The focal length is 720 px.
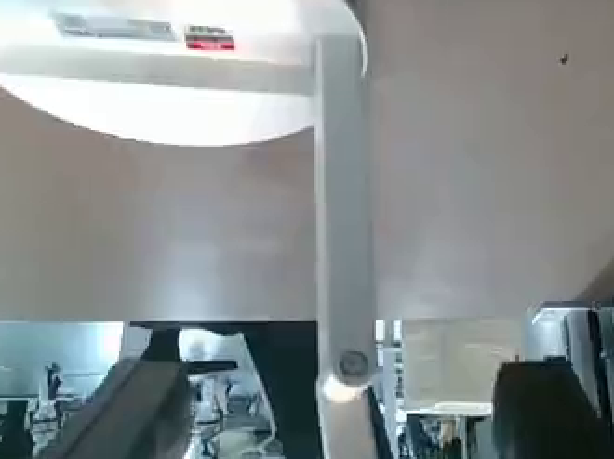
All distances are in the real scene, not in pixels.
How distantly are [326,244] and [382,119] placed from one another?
0.494ft

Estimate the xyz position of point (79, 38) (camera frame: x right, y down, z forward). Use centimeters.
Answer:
(-6.6, -5.6, 21.4)

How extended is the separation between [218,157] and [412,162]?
96 mm

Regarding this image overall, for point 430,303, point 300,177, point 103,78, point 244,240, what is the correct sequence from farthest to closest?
point 430,303 > point 244,240 > point 300,177 > point 103,78

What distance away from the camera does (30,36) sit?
21.3cm

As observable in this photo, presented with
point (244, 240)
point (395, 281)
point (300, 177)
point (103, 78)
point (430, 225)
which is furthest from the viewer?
point (395, 281)

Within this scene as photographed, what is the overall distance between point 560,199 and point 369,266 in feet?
0.854

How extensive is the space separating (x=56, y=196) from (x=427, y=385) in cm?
195.3

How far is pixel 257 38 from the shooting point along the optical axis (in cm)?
20.8

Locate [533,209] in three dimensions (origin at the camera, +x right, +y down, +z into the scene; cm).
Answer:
(13.4, -1.2, 41.5)

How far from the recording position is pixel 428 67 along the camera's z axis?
27.8 cm

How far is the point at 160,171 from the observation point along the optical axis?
1.240ft

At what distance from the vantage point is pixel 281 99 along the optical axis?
235 mm

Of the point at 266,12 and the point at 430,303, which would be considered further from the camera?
the point at 430,303

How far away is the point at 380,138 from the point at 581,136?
9.6cm

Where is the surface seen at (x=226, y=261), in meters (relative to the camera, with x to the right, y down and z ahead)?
(-0.055, 0.021, 0.520)

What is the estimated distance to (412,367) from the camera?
7.554ft

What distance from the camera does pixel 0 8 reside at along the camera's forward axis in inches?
7.82

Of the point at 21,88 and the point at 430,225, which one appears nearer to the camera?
the point at 21,88

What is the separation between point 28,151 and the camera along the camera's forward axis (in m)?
0.360

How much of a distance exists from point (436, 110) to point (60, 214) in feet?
0.789

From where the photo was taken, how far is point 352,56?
0.200 m

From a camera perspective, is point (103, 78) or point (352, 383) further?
point (103, 78)
